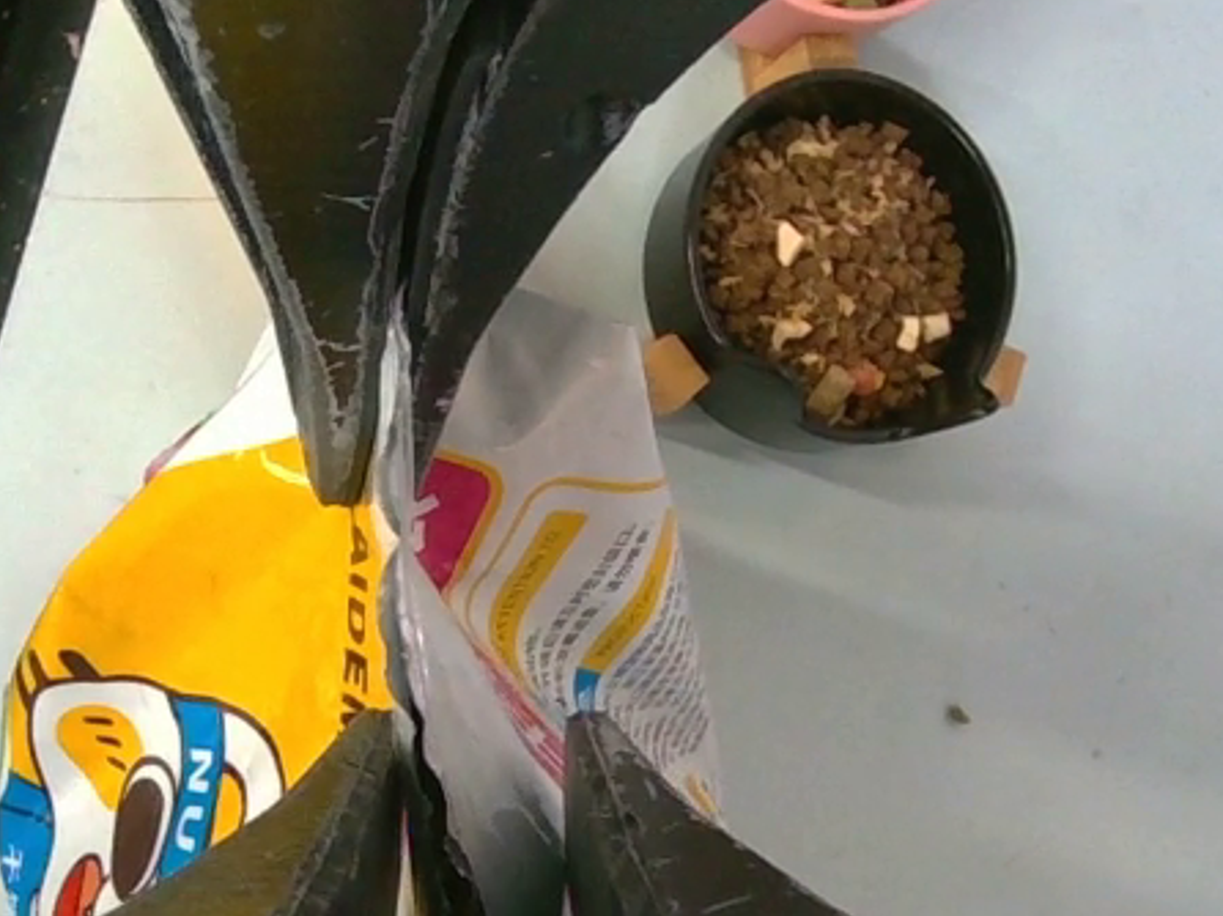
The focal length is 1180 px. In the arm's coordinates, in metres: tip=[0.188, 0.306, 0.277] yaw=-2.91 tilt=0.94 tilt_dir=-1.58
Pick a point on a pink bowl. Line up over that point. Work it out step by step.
Pink bowl: at (832, 23)
Where the gripper would land: (485, 732)
Gap right in the image ≈ 0.187 m
Gap up in the image ≈ 0.218 m
Image right, in the arm's axes = (cos(yaw), sin(yaw)) = (cos(-2.91), sin(-2.91)) = (-0.973, -0.230)
Image up, in the arm's axes = (-sin(yaw), cos(yaw)) = (0.230, -0.973)
Move = gap right × image right + gap up × image up = 0.187 × (-0.973, -0.230) + 0.218 × (0.230, -0.973) = (-0.132, -0.255) m
Target = tip + move = (0.188, 0.306) + (-0.132, -0.255) = (0.056, 0.051) m
Length of the move = √((-0.132)² + (-0.255)²) = 0.287 m
Lined up to begin with (within 0.02 m)? 0.287 ≥ 0.02, so no
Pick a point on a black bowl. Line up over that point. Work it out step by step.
Black bowl: at (749, 399)
Where the gripper would land: (485, 732)
Gap right in the image ≈ 0.161 m
Gap up in the image ≈ 0.089 m
Image right, in the arm's axes = (cos(yaw), sin(yaw)) = (cos(-2.91), sin(-2.91)) = (-0.973, -0.230)
Image up, in the arm's axes = (-sin(yaw), cos(yaw)) = (0.230, -0.973)
Move = gap right × image right + gap up × image up = 0.161 × (-0.973, -0.230) + 0.089 × (0.230, -0.973) = (-0.136, -0.124) m
Target = tip + move = (0.188, 0.306) + (-0.136, -0.124) = (0.052, 0.182) m
Length of the move = √((-0.136)² + (-0.124)²) = 0.184 m
Lined up to begin with (within 0.02 m)? 0.184 ≥ 0.02, so no
